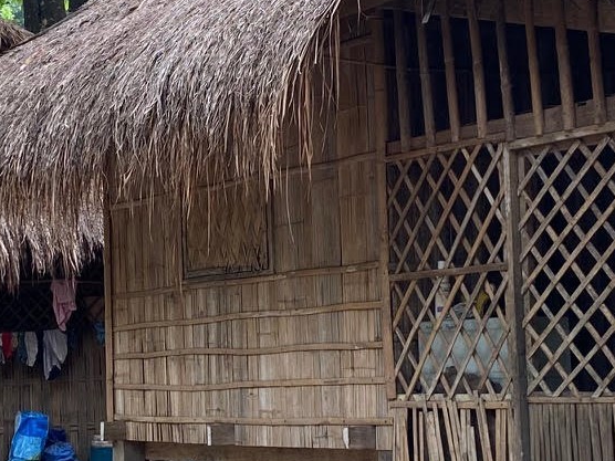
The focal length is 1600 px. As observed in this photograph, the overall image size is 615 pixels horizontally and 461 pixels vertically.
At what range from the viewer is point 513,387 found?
7315 mm

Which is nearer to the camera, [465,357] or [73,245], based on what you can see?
[465,357]

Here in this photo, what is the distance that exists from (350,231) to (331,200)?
24 centimetres

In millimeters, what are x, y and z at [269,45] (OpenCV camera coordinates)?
(-164, -785, 6781)

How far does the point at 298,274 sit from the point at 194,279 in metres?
1.00

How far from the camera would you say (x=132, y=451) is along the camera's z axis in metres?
9.87

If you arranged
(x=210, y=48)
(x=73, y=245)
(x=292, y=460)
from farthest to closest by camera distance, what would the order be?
(x=73, y=245)
(x=292, y=460)
(x=210, y=48)

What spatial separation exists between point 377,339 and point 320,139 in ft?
3.80

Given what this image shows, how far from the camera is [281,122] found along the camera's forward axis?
6765 mm

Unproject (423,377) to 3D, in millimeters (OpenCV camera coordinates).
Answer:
(543, 698, 7774)

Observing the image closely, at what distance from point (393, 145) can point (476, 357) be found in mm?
1147

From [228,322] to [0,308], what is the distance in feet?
16.2

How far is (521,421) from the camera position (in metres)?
7.30

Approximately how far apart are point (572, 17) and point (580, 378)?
5.56 ft

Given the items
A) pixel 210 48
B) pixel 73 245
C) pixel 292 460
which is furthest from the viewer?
pixel 73 245

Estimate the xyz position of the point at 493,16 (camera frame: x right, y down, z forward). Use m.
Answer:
(0.83, -0.96, 7.24)

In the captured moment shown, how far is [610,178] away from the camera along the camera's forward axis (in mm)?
6878

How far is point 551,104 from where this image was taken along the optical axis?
7488 mm

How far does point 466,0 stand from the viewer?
7.29 meters

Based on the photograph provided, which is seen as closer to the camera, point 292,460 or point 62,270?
point 292,460

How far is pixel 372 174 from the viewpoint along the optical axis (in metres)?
7.98

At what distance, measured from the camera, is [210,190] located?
8.80 m
